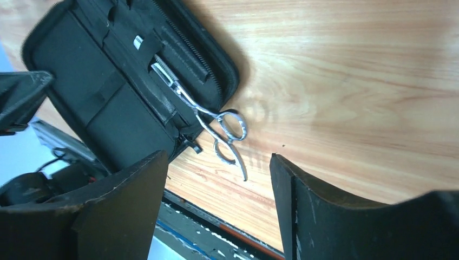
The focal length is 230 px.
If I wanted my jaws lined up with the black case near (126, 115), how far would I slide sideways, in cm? left by 10.9
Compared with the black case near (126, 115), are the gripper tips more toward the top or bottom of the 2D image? bottom
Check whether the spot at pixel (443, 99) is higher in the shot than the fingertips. yes
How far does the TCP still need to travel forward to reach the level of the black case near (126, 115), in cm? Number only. 10.0
